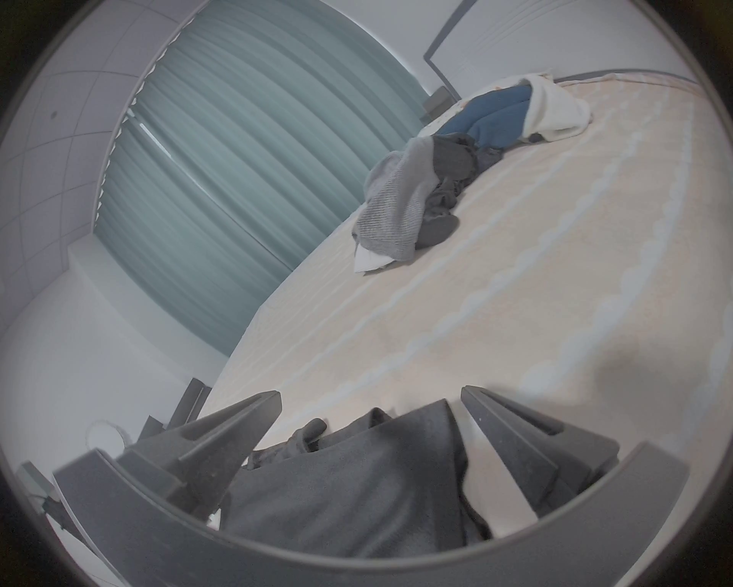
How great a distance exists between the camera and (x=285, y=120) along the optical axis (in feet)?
3.41

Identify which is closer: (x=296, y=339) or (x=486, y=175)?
(x=486, y=175)

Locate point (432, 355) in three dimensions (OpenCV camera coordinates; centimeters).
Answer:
(5.1, 4.7, 14.4)

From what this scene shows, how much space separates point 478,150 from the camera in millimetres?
272

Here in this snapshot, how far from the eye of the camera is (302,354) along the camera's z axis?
30.7cm

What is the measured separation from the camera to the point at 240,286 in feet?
5.51

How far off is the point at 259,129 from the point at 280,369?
1.60 metres

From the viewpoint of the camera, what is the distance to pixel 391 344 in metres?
0.18

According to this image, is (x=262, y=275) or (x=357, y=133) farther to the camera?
(x=262, y=275)

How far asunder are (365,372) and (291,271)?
63.78 inches

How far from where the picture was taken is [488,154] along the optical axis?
0.27 m

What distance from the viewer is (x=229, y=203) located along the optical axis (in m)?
1.30

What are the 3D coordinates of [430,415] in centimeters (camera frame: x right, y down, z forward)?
(3.8, 7.2, 10.3)

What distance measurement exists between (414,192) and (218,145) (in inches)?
68.34

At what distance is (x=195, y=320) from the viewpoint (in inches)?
71.73

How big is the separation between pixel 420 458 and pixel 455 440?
0.02m

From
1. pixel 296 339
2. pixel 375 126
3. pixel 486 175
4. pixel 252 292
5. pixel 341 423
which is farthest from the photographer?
pixel 252 292

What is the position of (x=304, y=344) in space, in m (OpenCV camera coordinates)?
(-0.107, 0.087, 0.328)

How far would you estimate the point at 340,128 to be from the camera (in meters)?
1.12

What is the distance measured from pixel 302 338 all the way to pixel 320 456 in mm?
248

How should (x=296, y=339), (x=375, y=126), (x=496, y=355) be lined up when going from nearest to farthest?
(x=496, y=355) → (x=296, y=339) → (x=375, y=126)

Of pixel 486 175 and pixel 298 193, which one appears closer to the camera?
pixel 486 175

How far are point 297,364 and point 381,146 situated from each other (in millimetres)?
1490
